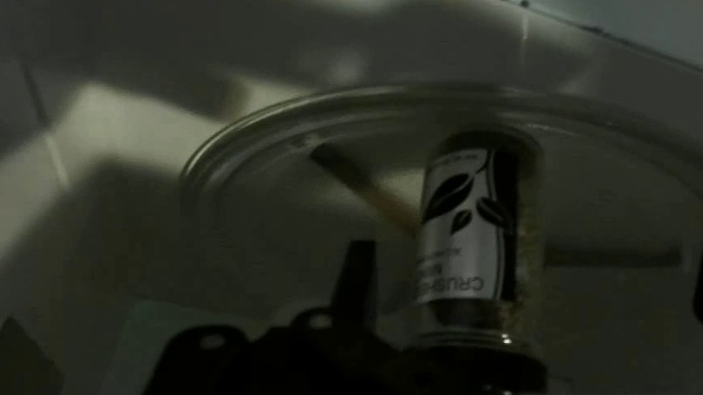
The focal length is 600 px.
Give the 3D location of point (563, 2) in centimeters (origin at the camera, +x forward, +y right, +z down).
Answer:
(16.8, 6.1, -5.6)

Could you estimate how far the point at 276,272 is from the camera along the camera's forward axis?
0.371 meters

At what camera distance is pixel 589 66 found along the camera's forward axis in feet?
0.590

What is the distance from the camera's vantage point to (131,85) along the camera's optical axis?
0.227 metres

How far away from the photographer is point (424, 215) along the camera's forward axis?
0.218 m

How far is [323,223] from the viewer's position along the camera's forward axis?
0.305m

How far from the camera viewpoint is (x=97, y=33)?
0.205 meters

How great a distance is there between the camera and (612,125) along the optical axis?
0.202 metres

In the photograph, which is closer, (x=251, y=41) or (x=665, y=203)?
(x=251, y=41)

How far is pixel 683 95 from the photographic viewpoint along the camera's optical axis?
18.3cm

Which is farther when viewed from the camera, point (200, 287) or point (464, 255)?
point (200, 287)

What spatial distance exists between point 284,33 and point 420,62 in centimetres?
4.4

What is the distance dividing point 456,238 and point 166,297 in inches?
11.69

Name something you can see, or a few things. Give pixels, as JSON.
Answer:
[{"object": "glass turntable", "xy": [350, 103]}]

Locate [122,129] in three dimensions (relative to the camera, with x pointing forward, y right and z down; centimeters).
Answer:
(25.4, -9.1, -2.7)

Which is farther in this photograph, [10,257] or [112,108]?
[112,108]

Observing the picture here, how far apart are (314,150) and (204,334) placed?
145mm

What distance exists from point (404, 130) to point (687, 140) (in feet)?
0.335
